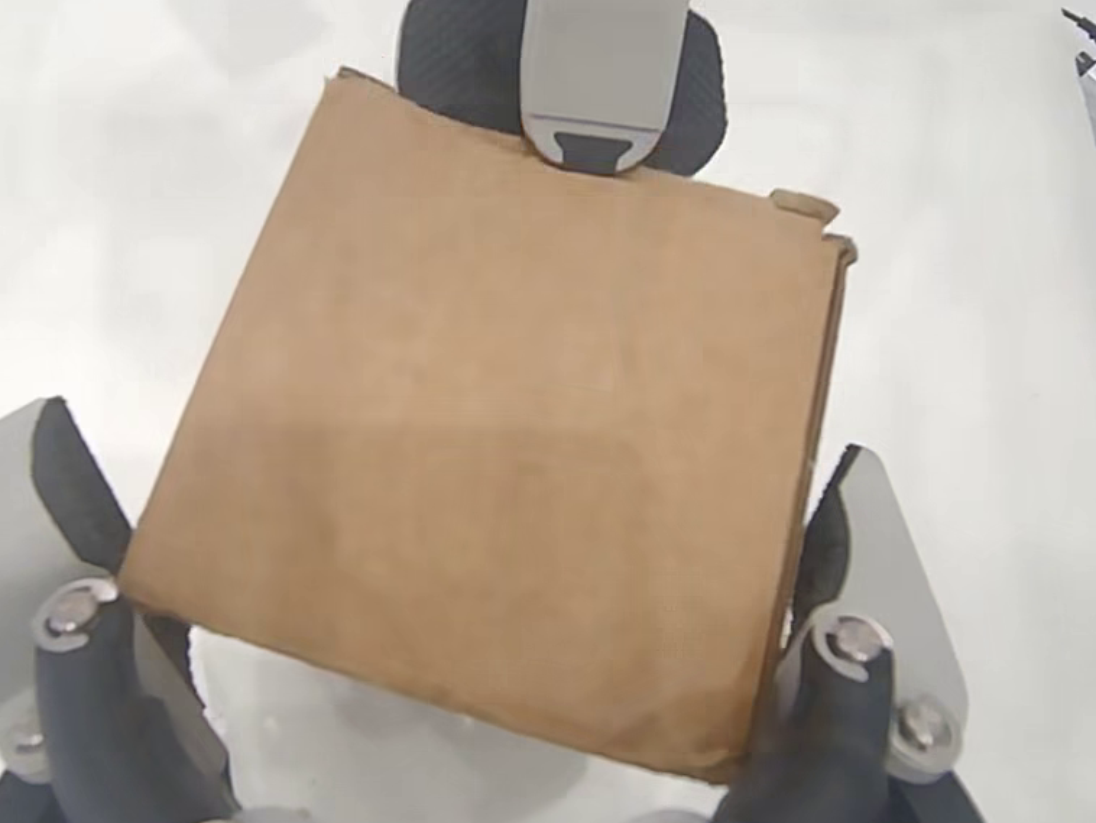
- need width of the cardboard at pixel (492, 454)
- The cardboard at pixel (492, 454): about 8 cm.
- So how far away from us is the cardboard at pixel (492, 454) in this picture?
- Approximately 9 cm.
